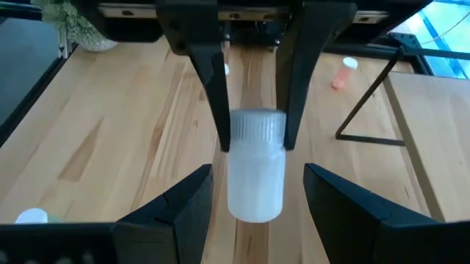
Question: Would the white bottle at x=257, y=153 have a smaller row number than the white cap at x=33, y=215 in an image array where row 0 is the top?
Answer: yes

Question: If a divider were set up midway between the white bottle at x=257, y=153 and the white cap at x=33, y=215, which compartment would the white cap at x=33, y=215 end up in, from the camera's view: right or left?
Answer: left

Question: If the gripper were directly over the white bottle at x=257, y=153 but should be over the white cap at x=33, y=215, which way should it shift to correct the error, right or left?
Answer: left

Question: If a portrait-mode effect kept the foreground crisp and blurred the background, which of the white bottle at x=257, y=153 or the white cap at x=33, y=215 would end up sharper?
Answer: the white bottle

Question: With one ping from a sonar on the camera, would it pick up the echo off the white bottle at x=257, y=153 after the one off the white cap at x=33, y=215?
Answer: no

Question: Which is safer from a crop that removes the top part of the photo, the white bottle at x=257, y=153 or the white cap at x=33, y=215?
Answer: the white cap

